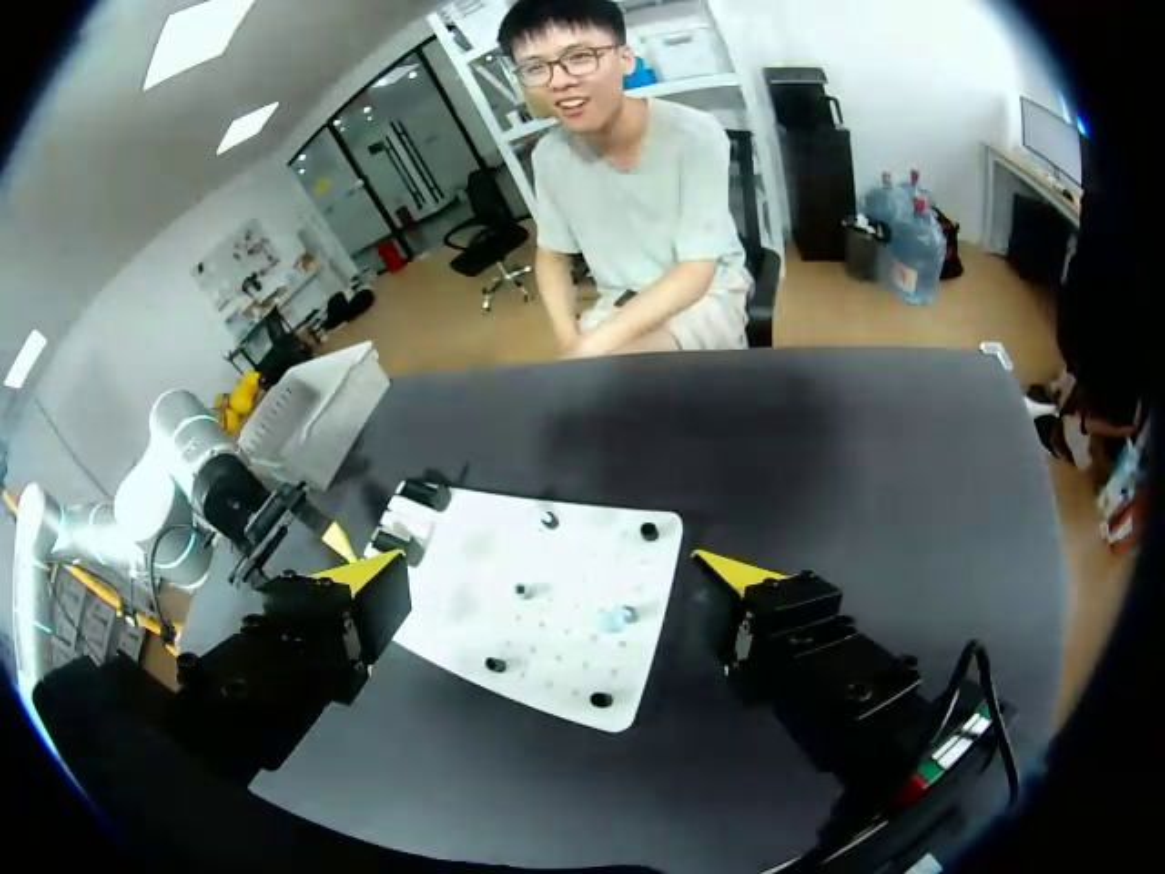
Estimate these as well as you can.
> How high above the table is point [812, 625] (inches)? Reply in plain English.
It's 6.5 in up.
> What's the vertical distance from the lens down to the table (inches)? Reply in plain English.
The camera is at 10.2 in.
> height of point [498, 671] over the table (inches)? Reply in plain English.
Its height is 0.6 in.
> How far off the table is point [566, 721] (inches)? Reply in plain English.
Its height is 0.0 in.
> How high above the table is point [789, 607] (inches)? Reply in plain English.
Its height is 6.7 in.
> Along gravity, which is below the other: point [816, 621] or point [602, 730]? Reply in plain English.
It's point [602, 730].
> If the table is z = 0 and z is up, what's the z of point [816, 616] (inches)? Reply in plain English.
Its height is 6.4 in.
